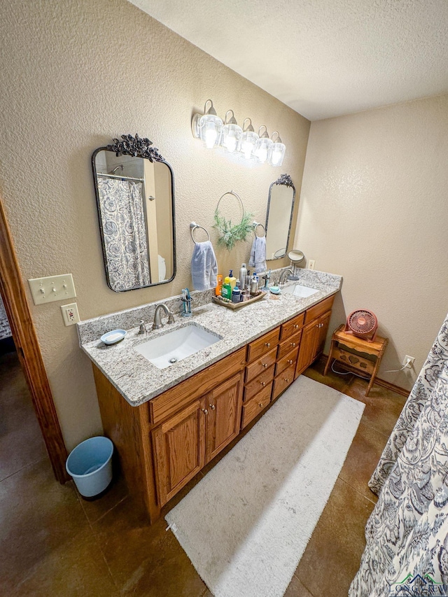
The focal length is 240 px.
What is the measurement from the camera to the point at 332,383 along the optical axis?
2.33m

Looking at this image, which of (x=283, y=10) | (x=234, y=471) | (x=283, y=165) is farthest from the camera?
(x=283, y=165)

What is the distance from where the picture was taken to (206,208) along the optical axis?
1689 mm

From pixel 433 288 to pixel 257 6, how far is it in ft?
7.07

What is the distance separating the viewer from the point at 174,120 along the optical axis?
4.48 ft

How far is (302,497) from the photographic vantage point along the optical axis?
4.57ft

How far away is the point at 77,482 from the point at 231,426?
34.8 inches

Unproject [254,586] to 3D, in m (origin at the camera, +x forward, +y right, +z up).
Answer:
(1.05, 0.14, -1.28)

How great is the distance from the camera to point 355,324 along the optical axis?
2229 millimetres

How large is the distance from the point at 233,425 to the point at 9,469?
4.69 ft

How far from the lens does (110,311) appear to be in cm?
138

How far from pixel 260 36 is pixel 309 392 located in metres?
2.51

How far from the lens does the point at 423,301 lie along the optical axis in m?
1.98

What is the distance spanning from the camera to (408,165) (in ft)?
6.10

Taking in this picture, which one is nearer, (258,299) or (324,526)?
(324,526)

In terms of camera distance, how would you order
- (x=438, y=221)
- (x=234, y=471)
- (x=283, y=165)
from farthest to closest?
(x=283, y=165) → (x=438, y=221) → (x=234, y=471)

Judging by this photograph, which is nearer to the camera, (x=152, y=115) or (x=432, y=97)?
(x=152, y=115)

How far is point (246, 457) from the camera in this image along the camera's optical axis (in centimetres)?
160

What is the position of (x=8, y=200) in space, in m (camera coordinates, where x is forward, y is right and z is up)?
(0.96, -0.88, 0.40)

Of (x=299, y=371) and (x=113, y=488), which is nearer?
(x=113, y=488)

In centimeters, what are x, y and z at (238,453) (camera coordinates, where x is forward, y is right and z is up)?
(162, 10, -107)

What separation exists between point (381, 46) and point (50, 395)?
2.53 metres

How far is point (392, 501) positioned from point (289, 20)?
2.25 meters
